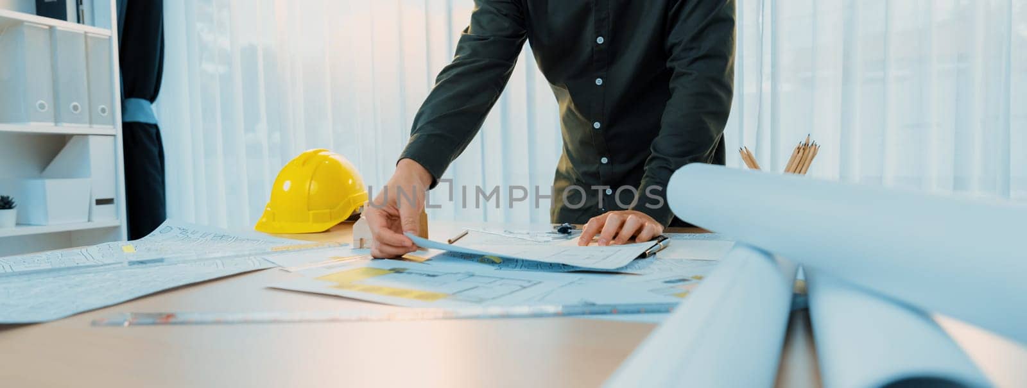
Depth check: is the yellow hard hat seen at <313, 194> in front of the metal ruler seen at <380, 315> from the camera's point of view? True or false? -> False.
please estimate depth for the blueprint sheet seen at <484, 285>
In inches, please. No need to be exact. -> Approximately 34 inches.
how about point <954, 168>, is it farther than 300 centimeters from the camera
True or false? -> False.
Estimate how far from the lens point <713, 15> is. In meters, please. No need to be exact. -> Approximately 1.46 meters.
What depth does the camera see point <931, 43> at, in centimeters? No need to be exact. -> Approximately 214 centimeters.
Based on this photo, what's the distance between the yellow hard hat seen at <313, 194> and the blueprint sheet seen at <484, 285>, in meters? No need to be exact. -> Approximately 0.81 meters.
